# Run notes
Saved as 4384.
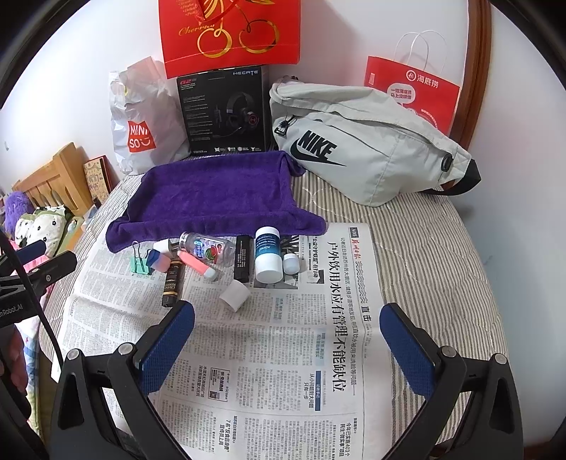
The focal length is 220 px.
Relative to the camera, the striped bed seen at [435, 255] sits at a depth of 13 inches.
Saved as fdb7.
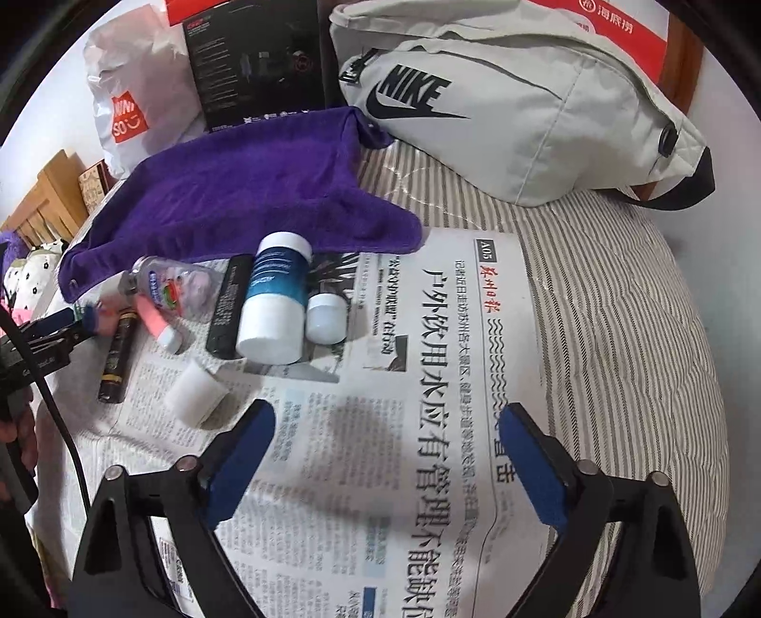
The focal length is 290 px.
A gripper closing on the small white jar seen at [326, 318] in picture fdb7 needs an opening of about 1 inch.
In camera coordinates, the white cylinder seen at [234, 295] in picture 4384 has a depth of 10 inches.
